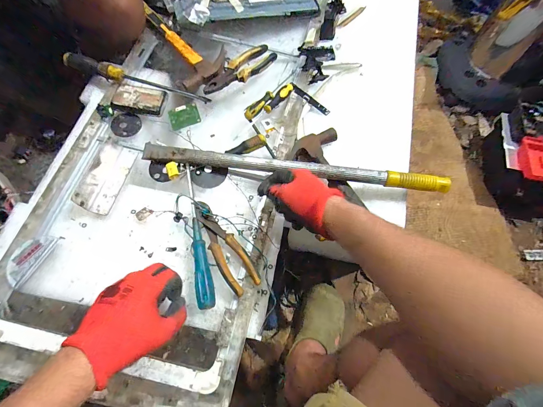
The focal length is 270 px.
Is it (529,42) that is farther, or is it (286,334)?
(529,42)

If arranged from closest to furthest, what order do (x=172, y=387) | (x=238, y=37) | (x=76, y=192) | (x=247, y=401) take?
(x=172, y=387)
(x=76, y=192)
(x=247, y=401)
(x=238, y=37)

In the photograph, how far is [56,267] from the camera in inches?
16.65

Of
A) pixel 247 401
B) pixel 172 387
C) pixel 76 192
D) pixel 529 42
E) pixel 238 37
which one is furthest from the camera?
pixel 529 42

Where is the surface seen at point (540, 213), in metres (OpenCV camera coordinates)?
(0.821, 0.030, 0.819)

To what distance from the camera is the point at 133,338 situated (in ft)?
0.965

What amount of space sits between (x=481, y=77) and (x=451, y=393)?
1.130 metres

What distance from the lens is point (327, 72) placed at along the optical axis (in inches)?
24.42

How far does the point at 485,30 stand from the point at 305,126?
0.907m

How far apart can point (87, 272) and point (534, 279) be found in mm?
1139

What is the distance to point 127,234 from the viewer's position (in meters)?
0.450

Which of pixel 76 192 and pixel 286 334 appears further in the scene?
pixel 286 334

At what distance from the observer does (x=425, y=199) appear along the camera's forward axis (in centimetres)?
82.6

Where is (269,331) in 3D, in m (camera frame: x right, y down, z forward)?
(-0.006, 0.316, 0.659)

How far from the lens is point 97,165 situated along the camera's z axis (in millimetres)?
459

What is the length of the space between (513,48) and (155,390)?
1.367m

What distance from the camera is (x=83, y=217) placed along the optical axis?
454 millimetres

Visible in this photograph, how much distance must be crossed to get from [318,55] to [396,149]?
29.1cm

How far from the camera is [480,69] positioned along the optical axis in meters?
1.002

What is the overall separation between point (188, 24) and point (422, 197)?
0.798m

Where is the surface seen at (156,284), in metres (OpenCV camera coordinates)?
(-0.142, 0.100, 0.332)

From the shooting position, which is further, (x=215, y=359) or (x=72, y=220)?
(x=72, y=220)

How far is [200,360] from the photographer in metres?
0.391
